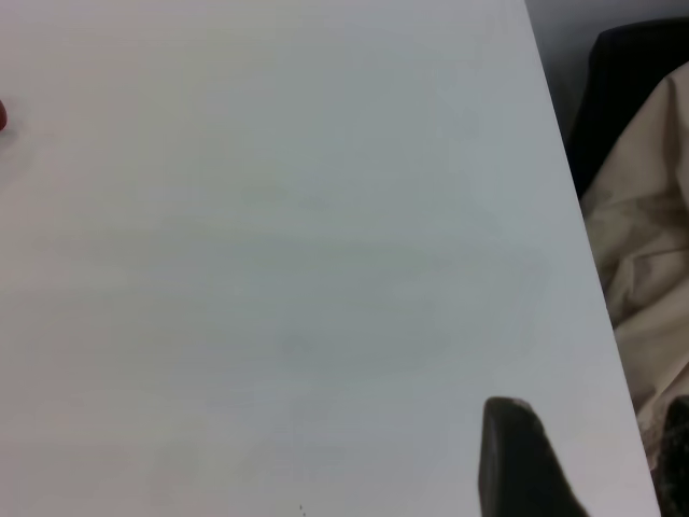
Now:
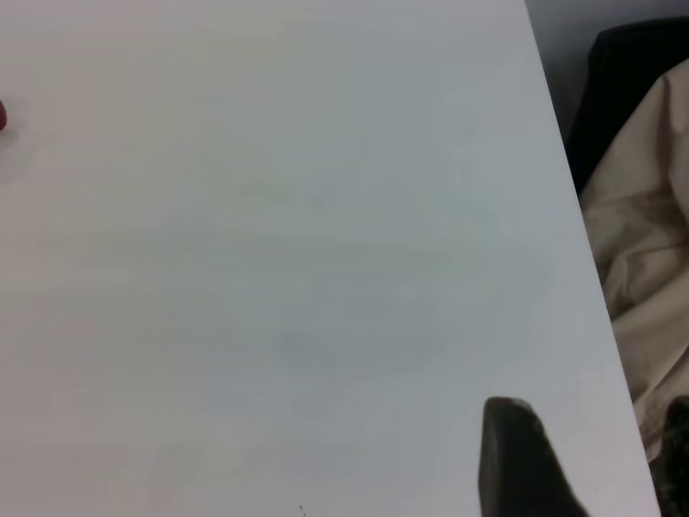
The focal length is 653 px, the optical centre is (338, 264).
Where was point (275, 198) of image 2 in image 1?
[273, 201]
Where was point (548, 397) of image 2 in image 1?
[552, 402]
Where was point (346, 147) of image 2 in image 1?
[345, 148]
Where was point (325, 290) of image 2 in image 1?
[324, 293]
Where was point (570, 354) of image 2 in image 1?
[574, 358]
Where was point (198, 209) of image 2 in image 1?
[196, 212]
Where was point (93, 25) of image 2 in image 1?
[91, 28]
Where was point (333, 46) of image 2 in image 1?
[333, 48]
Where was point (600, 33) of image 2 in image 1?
[601, 34]
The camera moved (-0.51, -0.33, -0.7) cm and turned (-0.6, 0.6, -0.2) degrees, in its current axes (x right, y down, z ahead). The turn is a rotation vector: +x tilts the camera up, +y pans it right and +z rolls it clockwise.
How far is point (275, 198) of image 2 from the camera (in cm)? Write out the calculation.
In image 1: (273, 201)
Lens distortion: small
Without the rotation = (273, 201) rotated by (0.6, -0.6, 0.2) degrees = (266, 194)
Disparity in x = 266 − 275 = -9 px, too small to triangulate
Depth by eye ≈ 52.7 cm
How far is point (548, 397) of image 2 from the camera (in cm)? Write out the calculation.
In image 1: (552, 402)
Lens distortion: small
Without the rotation = (552, 402) rotated by (0.6, -0.6, 0.2) degrees = (544, 395)
Disparity in x = 544 − 548 = -4 px, too small to triangulate
Depth by eye ≈ 46.0 cm
